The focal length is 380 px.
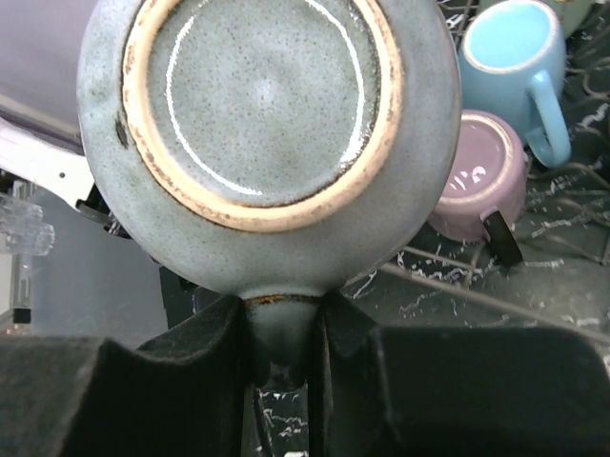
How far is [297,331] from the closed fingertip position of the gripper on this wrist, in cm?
5.4

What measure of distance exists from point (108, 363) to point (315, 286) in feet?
0.217

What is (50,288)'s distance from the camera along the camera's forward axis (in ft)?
2.337

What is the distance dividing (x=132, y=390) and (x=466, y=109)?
0.987 ft

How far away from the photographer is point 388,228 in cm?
8.7

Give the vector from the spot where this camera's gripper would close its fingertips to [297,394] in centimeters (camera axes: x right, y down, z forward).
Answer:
(0.0, 15.6, 24.8)

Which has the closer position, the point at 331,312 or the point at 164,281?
the point at 331,312

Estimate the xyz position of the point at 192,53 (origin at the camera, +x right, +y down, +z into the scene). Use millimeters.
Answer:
(-22, -34, 70)

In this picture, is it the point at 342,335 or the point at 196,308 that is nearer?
the point at 342,335

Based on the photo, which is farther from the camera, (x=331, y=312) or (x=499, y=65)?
(x=499, y=65)

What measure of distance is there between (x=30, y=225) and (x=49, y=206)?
0.064 metres

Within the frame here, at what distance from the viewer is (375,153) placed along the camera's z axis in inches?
2.98

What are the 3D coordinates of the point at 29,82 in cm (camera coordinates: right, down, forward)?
(-44.8, -24.3, 60.0)

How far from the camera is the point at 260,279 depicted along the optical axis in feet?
0.292

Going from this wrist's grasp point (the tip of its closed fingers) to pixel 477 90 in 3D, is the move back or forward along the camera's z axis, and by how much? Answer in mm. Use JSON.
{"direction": "forward", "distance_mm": 124}

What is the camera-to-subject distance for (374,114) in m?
0.074

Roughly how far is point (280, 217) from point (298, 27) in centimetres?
3.6

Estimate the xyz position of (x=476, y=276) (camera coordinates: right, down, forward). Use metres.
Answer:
(0.153, 0.040, 0.335)

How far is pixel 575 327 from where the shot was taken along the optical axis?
290mm

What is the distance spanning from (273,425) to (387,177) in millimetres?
395

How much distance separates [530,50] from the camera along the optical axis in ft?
0.806

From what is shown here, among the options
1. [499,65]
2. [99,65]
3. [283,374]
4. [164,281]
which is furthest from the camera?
[164,281]

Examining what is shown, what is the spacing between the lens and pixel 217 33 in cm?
6.9

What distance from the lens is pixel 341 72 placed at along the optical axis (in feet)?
0.234

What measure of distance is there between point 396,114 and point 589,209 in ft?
1.022

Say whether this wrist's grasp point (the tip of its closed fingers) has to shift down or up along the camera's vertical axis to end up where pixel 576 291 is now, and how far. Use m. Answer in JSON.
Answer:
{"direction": "down", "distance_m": 0.031}

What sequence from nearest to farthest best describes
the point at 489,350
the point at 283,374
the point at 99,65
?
the point at 489,350 → the point at 99,65 → the point at 283,374
